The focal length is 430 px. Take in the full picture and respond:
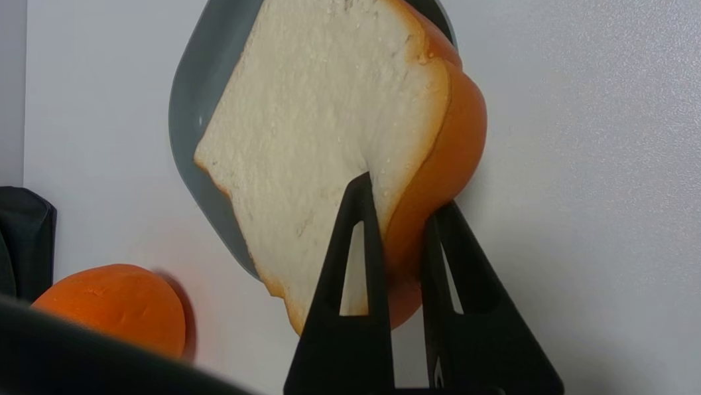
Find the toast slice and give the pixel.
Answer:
[319,108]

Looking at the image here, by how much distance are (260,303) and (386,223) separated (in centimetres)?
13.8

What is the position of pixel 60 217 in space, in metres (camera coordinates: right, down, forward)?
(-0.231, 0.016, 0.341)

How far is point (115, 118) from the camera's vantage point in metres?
0.290

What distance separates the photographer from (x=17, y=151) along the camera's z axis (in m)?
0.377

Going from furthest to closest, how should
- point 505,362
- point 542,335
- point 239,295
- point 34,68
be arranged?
point 34,68
point 239,295
point 542,335
point 505,362

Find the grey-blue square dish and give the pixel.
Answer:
(200, 89)

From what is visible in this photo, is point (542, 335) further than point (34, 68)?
No

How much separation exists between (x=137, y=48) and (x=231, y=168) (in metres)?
0.161

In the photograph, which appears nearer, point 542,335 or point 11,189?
point 542,335

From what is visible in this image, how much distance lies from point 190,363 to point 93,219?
13.9 centimetres

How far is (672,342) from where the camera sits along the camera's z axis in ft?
0.402

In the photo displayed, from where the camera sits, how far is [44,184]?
14.00 inches

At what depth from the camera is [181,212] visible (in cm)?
25.0

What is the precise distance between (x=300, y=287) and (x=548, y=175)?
0.088m

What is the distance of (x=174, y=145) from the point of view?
0.211 metres

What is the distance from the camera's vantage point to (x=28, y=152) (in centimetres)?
37.3

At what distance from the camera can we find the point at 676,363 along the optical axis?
4.81 inches

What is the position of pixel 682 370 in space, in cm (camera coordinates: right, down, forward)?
(9.6, 5.0, 12.2)
